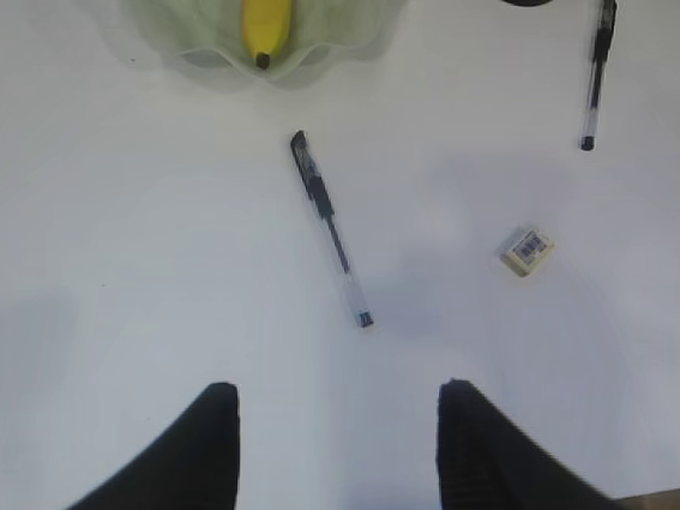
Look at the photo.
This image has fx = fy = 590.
Would a 0.17 meters advance of the TCP along its approach vector fall short of the banana? Return JSON.
Answer:
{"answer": true}
In this picture, the banana is left of the gripper or right? Return JSON.
Answer:
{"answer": "left"}
To line the tool tip up with the banana, do you move up or down in the image? Return JSON.
Answer:
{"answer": "up"}
